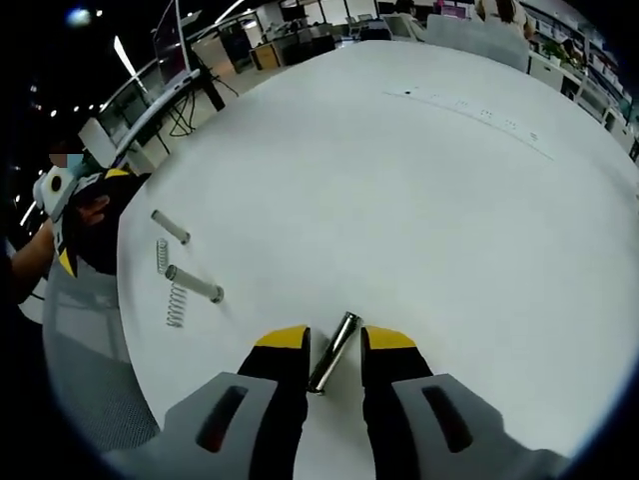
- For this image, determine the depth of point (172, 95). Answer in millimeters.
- Estimated at 284 millimeters.
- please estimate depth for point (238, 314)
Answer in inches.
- That's 6.1 inches.
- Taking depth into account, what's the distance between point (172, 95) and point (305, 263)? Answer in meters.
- ~0.466 meters
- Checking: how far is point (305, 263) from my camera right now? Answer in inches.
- Depth: 6.4 inches.
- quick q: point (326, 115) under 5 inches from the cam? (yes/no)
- No
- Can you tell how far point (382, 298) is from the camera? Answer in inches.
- 5.3 inches.
